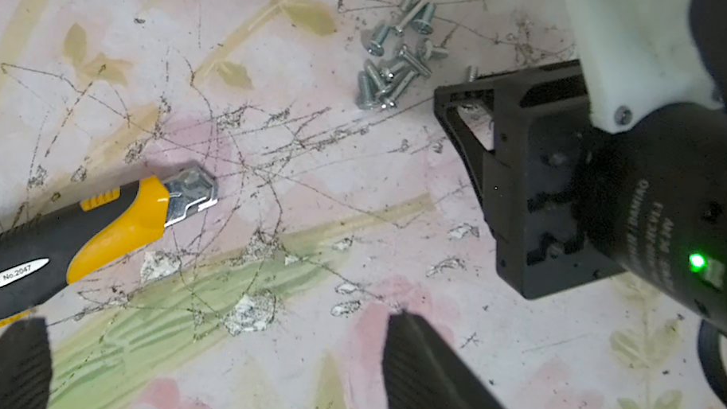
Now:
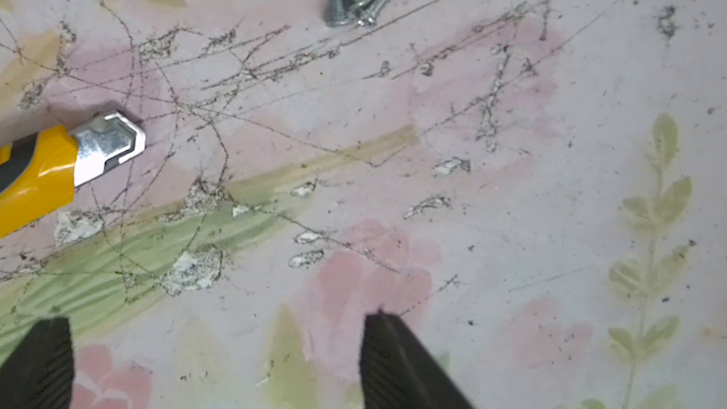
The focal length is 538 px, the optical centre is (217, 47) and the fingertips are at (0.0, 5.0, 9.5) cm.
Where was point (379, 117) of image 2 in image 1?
[401, 185]
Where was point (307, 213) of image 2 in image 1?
[346, 266]
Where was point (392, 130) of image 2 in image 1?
[412, 197]
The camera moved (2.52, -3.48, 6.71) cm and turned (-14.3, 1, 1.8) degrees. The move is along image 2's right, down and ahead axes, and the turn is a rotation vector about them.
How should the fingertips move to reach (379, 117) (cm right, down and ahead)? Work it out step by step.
In image 1: (401, 185)
Lens distortion: small, but non-square pixels can throw off triangulation
Estimated depth ≈ 22.6 cm
Right of the camera = (x - centre x) · depth / focal length = (379 - 217) · 22.6 / 538 = 6.8 cm
Down from the camera = (y - centre y) · depth / focal length = (117 - 47) · 22.6 / 538 = 2.9 cm
Offset = (right, down, depth) - fingertips = (6.8, 2.9, 22.6) - (0.0, 5.0, 9.5) = (6.8, -2.1, 13.1) cm
Would the fingertips close on that exact spot? no
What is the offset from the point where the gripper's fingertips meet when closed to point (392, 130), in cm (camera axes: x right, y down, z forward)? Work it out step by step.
In image 1: (412, 197)
Lens distortion: small, but non-square pixels can throw off triangulation
Estimated depth ≈ 22.8 cm
Right of the camera ≈ 7.4 cm
Down from the camera ≈ 3.3 cm
Offset = (right, down, depth) - fingertips = (7.4, 3.3, 22.8) - (0.0, 5.0, 9.5) = (7.4, -1.7, 13.3) cm
Would the fingertips close on that exact spot? no
